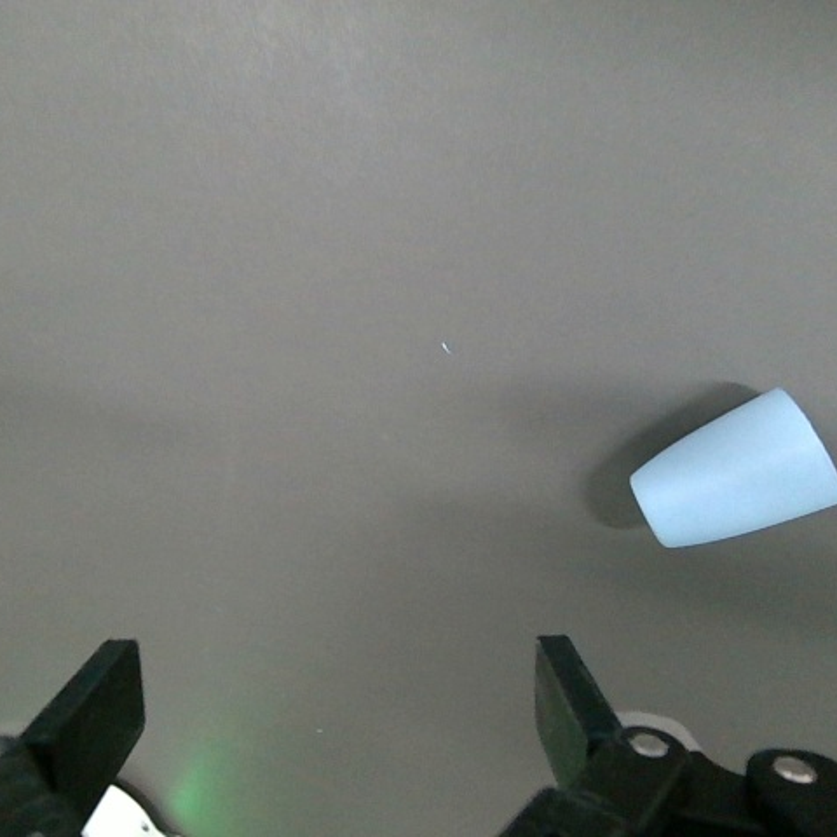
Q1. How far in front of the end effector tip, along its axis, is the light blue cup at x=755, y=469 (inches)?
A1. 9.3 in

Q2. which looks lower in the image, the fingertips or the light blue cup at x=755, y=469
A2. the fingertips

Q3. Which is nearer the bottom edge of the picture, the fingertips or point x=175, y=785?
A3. point x=175, y=785

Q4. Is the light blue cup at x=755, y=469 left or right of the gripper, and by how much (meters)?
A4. right by 0.230 m

